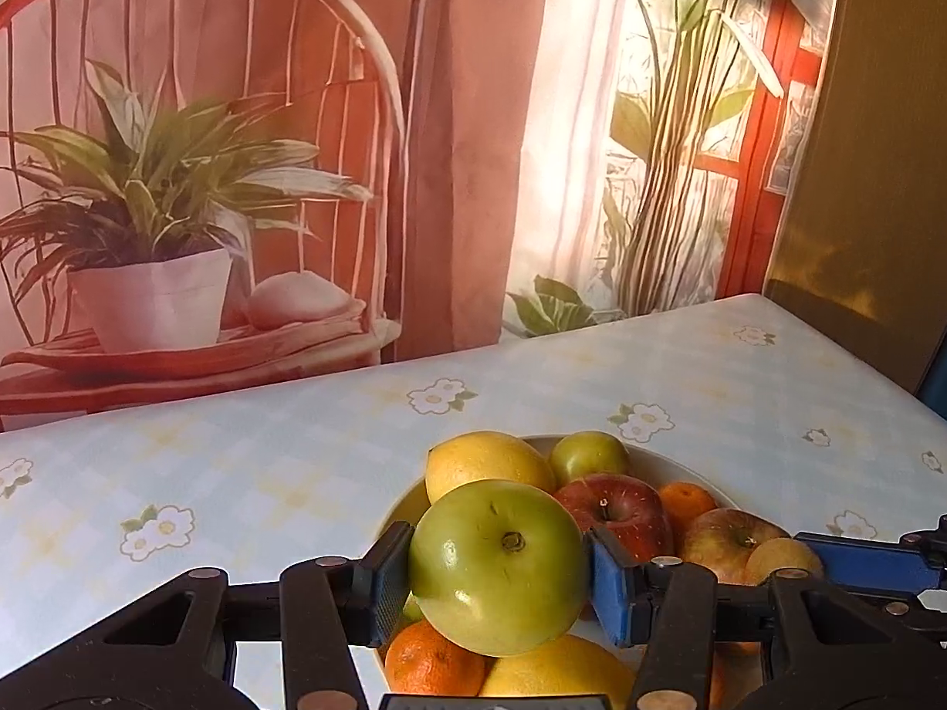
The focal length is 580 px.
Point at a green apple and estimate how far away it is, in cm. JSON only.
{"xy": [497, 550], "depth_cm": 12.5}
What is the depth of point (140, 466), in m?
0.301
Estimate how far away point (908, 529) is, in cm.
30.1
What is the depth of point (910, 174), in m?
0.565
